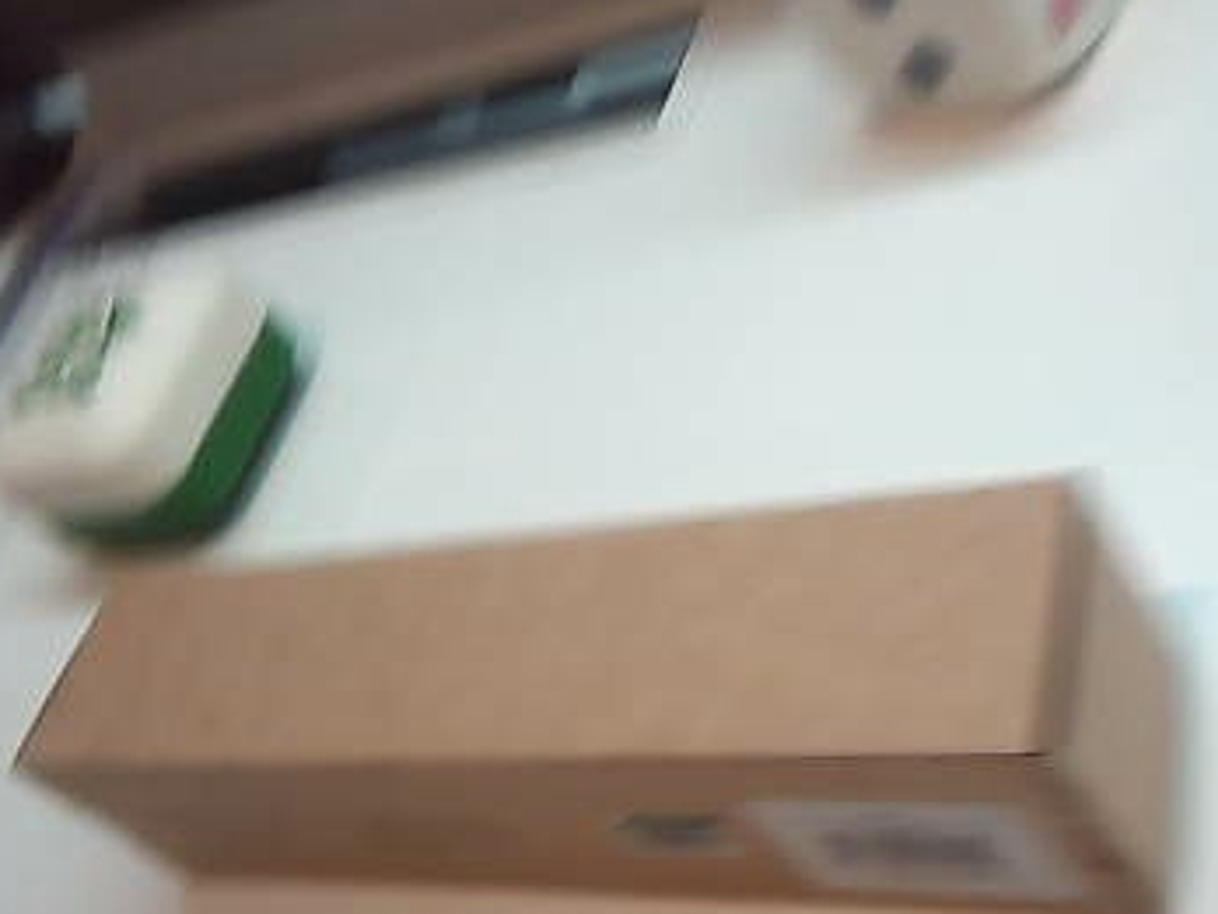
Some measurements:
(1) The brown cardboard box located at (890, 702): how wide?
Solution: 3 inches
